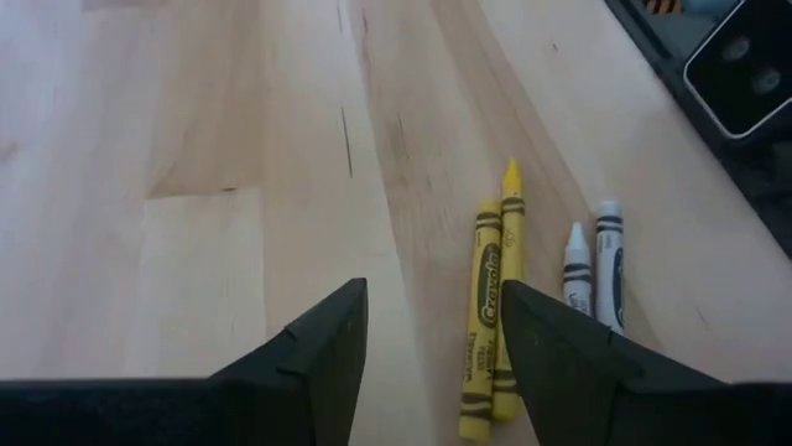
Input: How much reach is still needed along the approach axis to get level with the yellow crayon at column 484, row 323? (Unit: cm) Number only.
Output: 0.8
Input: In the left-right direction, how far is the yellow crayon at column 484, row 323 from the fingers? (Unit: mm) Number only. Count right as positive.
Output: 16
